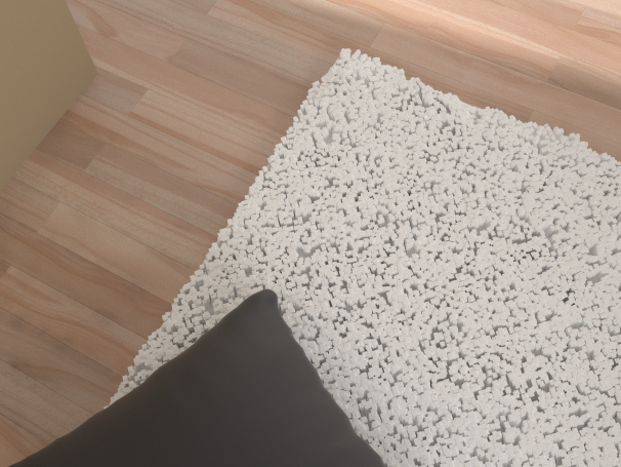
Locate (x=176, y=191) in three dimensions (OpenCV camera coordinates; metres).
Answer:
(-0.29, -0.09, 1.99)

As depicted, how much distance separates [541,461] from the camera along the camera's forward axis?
1.65m

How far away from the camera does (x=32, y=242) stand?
1959 millimetres

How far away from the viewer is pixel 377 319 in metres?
1.79

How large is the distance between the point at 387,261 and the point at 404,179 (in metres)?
0.19

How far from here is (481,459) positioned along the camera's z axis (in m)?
1.66

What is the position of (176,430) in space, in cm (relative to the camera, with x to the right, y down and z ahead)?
(-22, 32, 153)

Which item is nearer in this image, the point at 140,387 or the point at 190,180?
the point at 140,387

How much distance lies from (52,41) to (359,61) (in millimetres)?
692

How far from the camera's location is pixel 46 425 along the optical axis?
1777mm

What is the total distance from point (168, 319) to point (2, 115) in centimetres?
57

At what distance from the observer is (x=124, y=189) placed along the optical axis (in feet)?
6.57

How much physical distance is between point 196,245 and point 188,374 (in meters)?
0.40

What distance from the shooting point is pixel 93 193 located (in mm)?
2003

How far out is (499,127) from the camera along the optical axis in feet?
6.45

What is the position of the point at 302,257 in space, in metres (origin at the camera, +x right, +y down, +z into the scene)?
(-0.02, 0.05, 1.89)

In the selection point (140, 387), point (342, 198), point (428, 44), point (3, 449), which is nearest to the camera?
point (140, 387)

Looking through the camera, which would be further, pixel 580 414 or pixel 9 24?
pixel 9 24

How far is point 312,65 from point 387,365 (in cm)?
76

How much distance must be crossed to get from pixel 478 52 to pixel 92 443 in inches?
47.6

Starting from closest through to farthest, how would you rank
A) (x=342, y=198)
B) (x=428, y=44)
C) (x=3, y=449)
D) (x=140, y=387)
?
1. (x=140, y=387)
2. (x=3, y=449)
3. (x=342, y=198)
4. (x=428, y=44)

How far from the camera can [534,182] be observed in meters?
1.89
